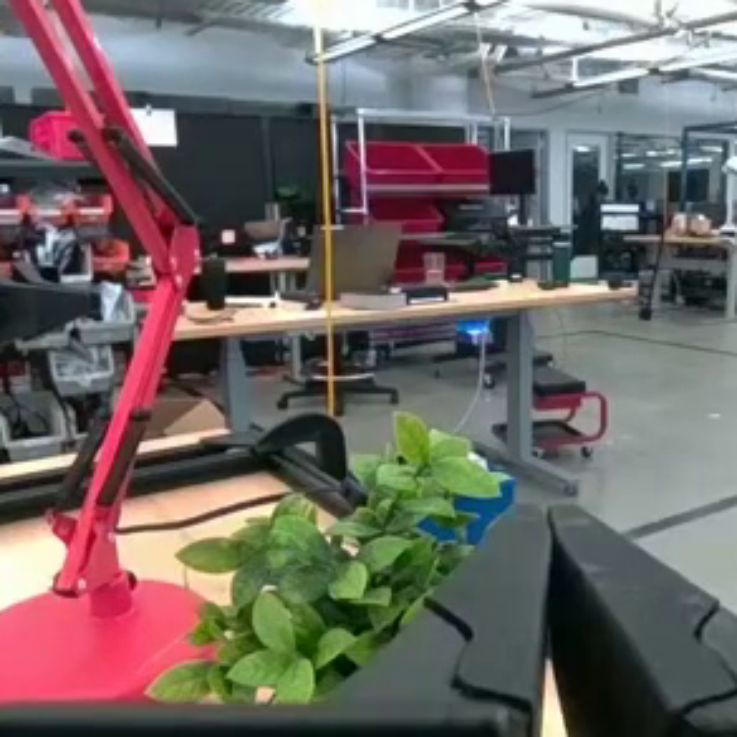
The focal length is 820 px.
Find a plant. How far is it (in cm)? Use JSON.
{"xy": [331, 584], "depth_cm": 29.0}
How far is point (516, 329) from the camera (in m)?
3.043
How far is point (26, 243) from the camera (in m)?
1.929
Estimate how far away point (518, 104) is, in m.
5.182
